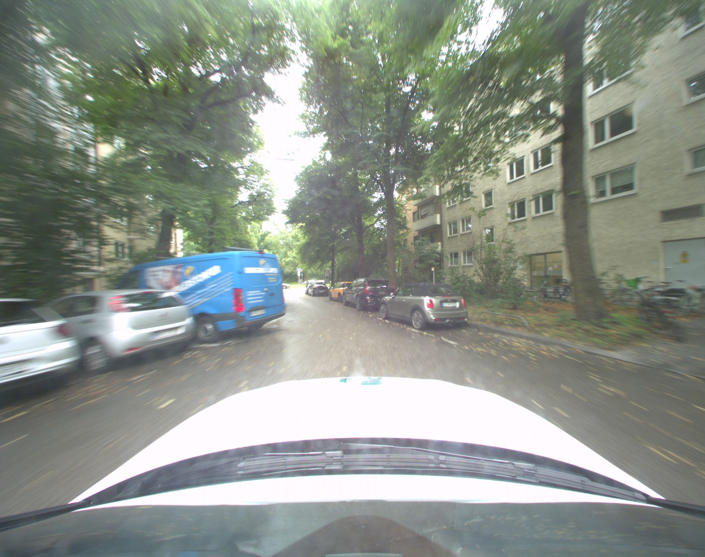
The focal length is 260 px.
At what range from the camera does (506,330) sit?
726 cm

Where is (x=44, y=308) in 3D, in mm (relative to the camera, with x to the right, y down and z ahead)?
(-4293, 420, 3614)

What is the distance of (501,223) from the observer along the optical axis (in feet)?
62.9

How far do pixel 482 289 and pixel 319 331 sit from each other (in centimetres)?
1070

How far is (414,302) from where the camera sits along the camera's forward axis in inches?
330

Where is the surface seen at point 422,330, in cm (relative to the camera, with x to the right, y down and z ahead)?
(192, 157, 784)

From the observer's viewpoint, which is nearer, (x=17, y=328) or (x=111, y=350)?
(x=17, y=328)

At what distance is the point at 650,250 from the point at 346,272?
22.3 metres

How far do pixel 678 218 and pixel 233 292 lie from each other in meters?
17.1

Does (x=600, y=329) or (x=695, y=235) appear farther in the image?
(x=695, y=235)

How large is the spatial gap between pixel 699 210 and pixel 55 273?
22001 millimetres

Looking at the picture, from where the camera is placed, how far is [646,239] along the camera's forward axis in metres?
11.8

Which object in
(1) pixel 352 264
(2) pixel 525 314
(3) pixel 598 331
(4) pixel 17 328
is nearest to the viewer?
(4) pixel 17 328

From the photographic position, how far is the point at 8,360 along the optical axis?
3.33 metres

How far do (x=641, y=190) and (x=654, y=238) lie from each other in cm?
223

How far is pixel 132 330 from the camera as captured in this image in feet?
15.9

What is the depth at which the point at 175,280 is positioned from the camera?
707cm

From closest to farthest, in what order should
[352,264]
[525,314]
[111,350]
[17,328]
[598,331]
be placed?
1. [17,328]
2. [111,350]
3. [598,331]
4. [525,314]
5. [352,264]

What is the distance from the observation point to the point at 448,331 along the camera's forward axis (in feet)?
25.1

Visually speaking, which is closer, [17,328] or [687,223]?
[17,328]

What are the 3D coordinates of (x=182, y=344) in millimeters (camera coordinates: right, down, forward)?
(-3688, 1412, 5547)

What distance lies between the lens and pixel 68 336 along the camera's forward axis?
4.02 metres

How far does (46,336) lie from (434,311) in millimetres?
7801
